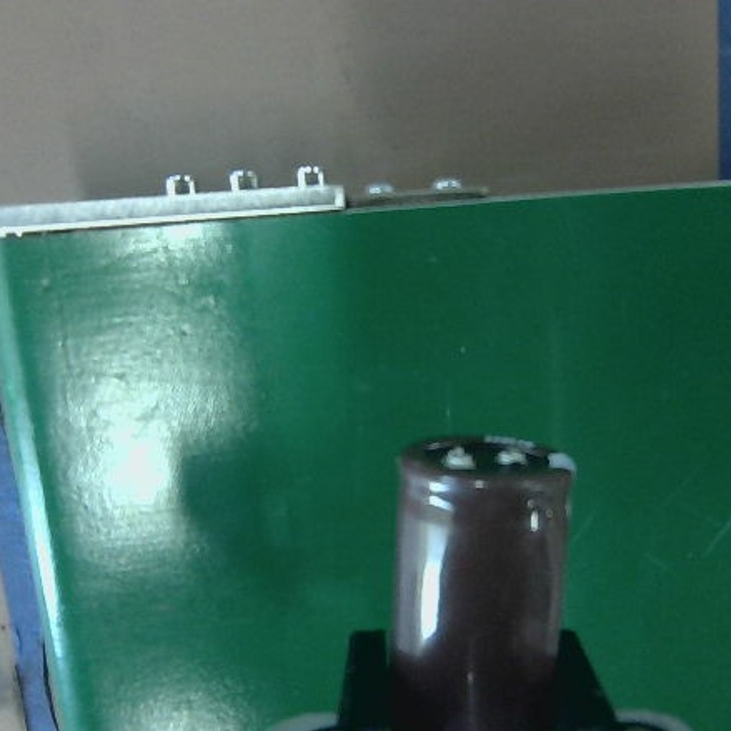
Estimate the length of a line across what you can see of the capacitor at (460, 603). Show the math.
True span ≈ 2.8 cm
Edge pixels: (395, 600), (560, 608)
Span in pixels = √((560 - 395)² + (608 - 600)²) = 165 px
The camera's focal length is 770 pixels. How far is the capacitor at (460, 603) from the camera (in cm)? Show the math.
Depth = focal length · true span / span in pixels = 770 · 2.8 / 165 = 13.1 cm
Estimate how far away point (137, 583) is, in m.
0.178
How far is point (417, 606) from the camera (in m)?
0.131
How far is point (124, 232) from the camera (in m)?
0.164
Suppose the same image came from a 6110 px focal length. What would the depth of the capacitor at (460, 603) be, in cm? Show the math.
Depth = focal length · true span / span in pixels = 6110 · 2.8 / 165 = 103.7 cm
